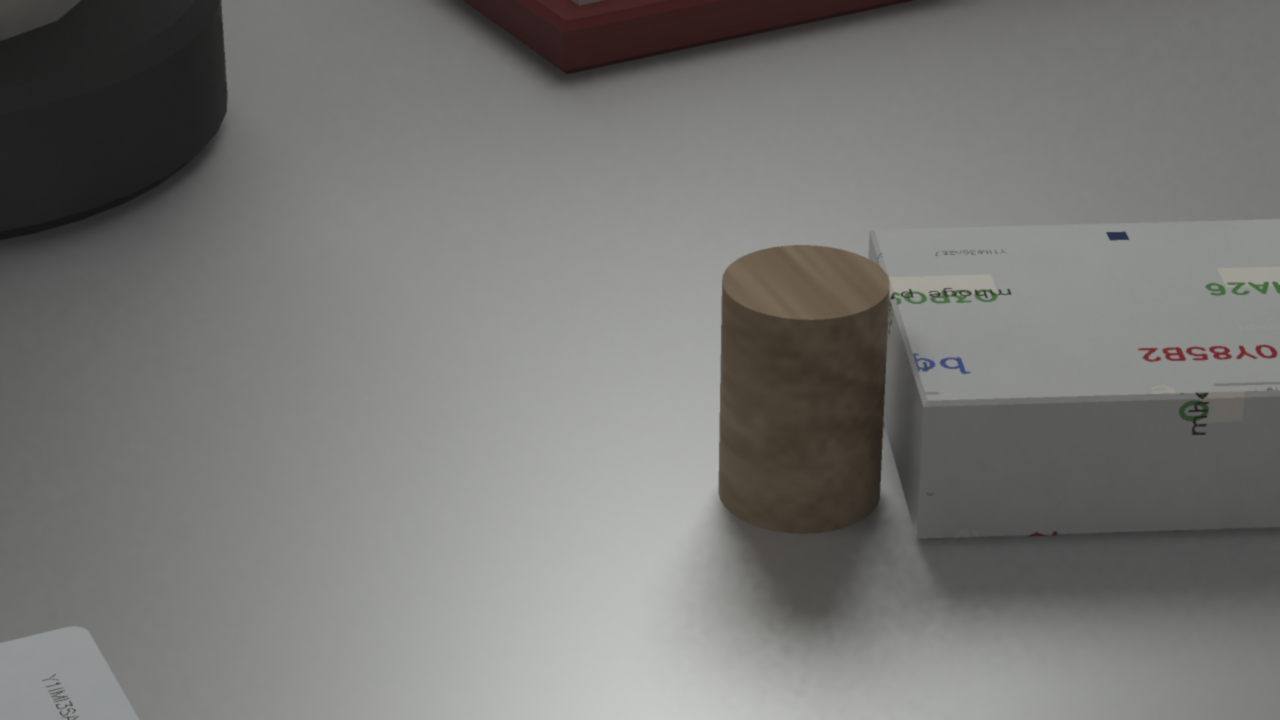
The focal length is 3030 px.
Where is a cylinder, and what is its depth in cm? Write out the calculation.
Location: (802, 388)
Opposite edges: (798, 533), (807, 245)
Size in pixels = √((807 − 798)² + (533 − 245)²) = 288 px
Real size ≈ 5.3 cm
Depth = focal length × real size / size in pixels = 3030 × 5.3 / 288 = 55.8 cm
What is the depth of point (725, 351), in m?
0.55
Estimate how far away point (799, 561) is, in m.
0.54
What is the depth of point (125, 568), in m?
0.54
